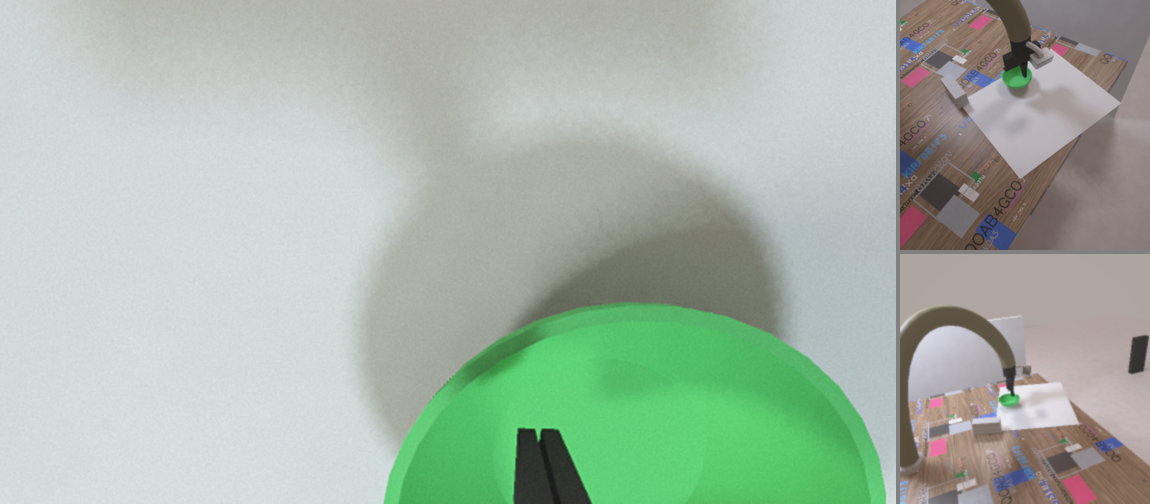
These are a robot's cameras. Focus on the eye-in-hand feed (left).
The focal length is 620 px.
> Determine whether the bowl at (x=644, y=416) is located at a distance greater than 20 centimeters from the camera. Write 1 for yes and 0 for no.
0
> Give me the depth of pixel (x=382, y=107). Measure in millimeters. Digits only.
140
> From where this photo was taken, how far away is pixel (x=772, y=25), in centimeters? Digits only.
13.3
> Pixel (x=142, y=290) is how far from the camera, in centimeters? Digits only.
15.2
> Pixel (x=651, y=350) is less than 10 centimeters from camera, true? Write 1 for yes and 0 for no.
0
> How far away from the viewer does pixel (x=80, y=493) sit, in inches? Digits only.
6.6
